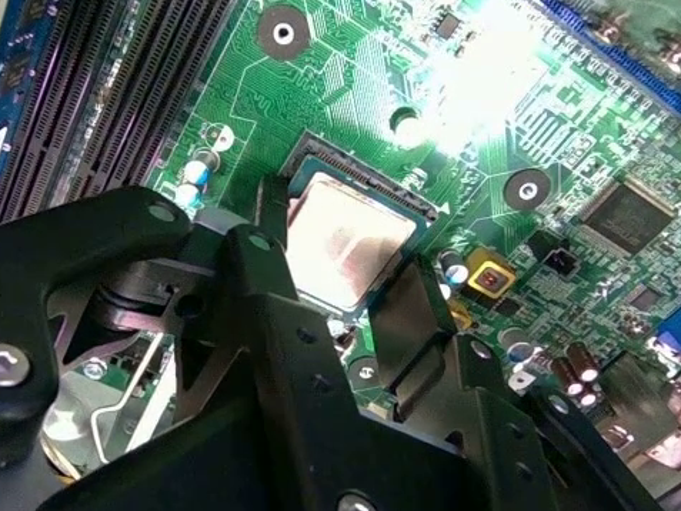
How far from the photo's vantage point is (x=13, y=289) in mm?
73

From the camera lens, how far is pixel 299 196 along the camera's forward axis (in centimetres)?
14.8

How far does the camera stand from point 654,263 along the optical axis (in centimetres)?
17.0

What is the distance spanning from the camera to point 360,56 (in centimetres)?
13.4

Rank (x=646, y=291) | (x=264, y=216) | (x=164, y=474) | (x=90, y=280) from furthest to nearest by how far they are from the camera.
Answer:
(x=646, y=291) > (x=264, y=216) > (x=90, y=280) > (x=164, y=474)

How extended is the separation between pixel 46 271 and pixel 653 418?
165mm

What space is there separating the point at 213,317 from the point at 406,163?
0.068 m

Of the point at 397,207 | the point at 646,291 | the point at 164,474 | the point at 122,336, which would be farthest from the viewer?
the point at 646,291

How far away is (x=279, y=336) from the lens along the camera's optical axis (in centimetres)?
8.5

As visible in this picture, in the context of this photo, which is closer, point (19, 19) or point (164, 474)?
point (164, 474)

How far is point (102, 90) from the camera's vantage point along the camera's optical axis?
0.436ft

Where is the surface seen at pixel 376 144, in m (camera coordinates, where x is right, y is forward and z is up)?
(0.009, 0.146, 0.028)

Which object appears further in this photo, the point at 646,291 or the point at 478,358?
the point at 646,291

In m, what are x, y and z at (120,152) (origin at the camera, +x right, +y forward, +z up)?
(-0.055, 0.138, 0.026)

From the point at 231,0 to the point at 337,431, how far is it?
0.097 meters

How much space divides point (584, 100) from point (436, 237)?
5.0 centimetres

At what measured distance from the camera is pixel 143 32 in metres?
0.125

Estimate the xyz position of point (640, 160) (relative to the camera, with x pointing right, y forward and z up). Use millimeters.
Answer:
(78, 153, 24)

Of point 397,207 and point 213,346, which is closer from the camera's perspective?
point 213,346

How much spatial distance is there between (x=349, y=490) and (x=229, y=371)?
0.033 m

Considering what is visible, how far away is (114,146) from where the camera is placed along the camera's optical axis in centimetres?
13.7

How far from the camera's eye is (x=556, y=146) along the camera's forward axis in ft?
0.490
